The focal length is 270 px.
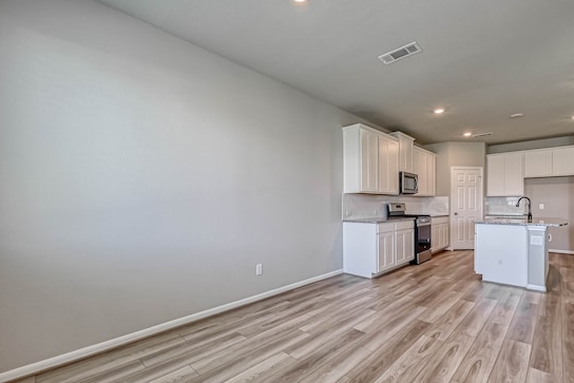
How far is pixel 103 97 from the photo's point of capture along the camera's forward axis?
2349 millimetres

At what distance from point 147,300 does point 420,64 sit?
372 cm

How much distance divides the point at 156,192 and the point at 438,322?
2960mm

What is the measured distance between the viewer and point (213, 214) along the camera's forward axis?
2926 millimetres

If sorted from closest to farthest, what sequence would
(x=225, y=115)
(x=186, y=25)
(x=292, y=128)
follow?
(x=186, y=25) → (x=225, y=115) → (x=292, y=128)

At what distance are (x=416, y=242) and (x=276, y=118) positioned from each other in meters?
3.50

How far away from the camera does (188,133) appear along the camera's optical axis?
2809mm

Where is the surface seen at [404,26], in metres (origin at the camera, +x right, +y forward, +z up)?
(1.07, 2.45, 1.48)

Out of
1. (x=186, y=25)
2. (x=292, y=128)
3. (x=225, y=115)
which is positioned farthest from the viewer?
(x=292, y=128)

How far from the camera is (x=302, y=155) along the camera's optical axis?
3.85 meters

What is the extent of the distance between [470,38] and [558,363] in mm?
2831

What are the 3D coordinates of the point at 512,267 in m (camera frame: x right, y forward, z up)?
(3.19, 3.57, -1.08)

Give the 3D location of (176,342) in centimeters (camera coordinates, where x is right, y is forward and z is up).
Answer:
(-94, 235, -130)

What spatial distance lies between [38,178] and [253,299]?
7.36 ft

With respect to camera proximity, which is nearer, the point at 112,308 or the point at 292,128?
the point at 112,308

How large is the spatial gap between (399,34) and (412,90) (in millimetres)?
1390

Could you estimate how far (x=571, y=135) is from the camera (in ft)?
18.9

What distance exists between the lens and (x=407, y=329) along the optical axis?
239cm

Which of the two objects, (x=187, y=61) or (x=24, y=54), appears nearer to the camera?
(x=24, y=54)

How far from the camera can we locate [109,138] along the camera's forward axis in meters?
2.35

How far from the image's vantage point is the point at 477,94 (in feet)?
12.5

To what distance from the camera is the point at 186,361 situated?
2.05 meters
